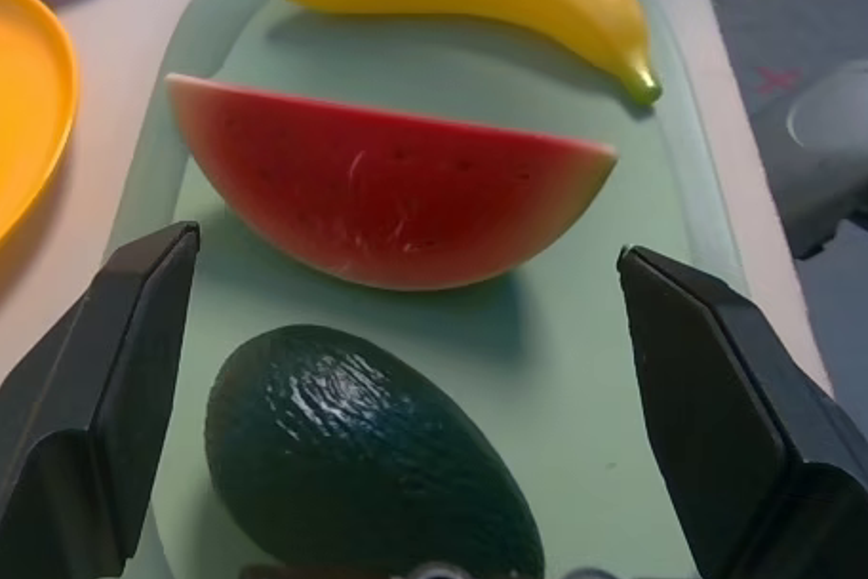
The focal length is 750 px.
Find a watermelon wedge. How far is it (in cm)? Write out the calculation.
Location: (381, 199)
Opposite edges: (202, 168), (568, 228)
Apparent span = sqrt((568 - 202)^2 + (228 - 168)^2) = 371 px
Actual span: about 10.5 cm
Distance from the camera = focal length * actual span / apparent span = 750 * 10.5 / 371 = 21.2 cm
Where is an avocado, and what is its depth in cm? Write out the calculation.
Location: (349, 465)
Opposite edges: (205, 446), (495, 454)
Apparent span = sqrt((495 - 205)^2 + (454 - 446)^2) = 290 px
Actual span: about 6.4 cm
Distance from the camera = focal length * actual span / apparent span = 750 * 6.4 / 290 = 16.6 cm
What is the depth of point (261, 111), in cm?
20.4
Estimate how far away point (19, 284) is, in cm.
25.2
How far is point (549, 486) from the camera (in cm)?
20.0
